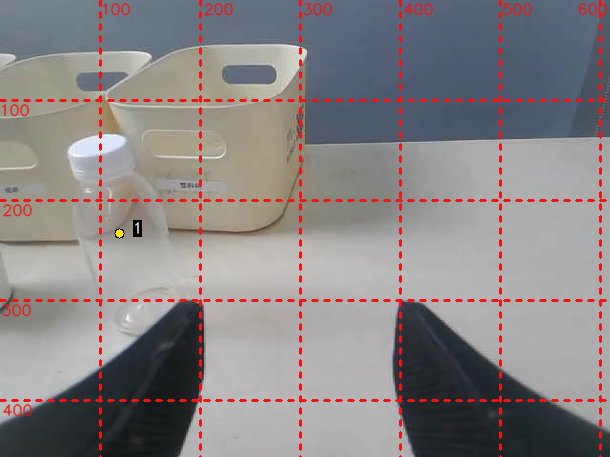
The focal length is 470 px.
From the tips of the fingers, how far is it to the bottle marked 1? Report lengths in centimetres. Roughly 25 cm
